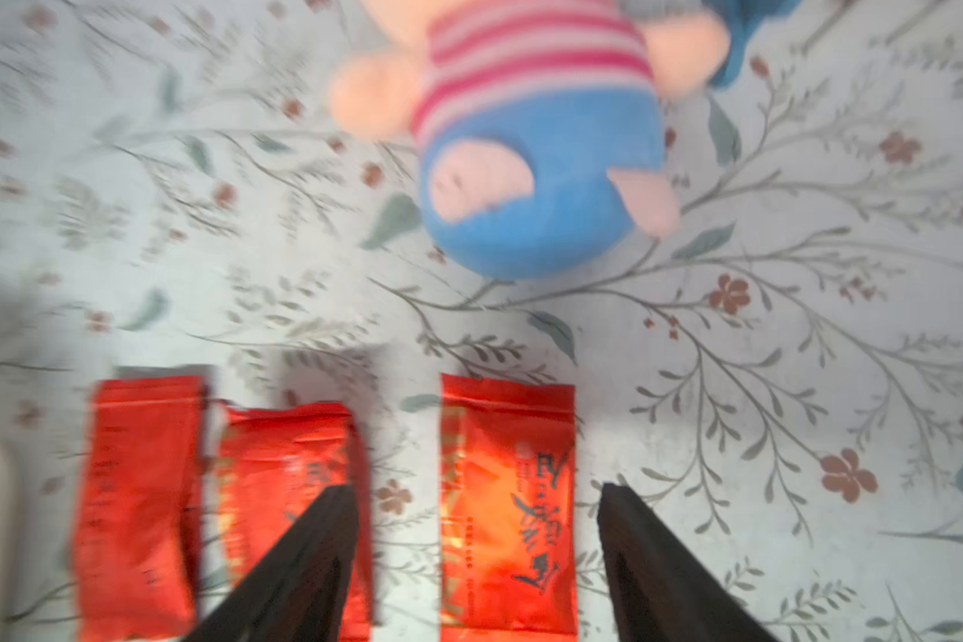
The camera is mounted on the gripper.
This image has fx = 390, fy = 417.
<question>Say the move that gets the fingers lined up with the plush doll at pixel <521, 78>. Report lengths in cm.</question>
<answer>right 1.2 cm, up 8.9 cm</answer>
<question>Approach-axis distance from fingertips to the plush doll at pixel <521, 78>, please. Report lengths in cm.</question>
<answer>~6.1 cm</answer>
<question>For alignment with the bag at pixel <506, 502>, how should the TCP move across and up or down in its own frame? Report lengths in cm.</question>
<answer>right 1.1 cm, down 4.7 cm</answer>
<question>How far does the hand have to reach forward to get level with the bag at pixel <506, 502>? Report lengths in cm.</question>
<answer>~3.7 cm</answer>
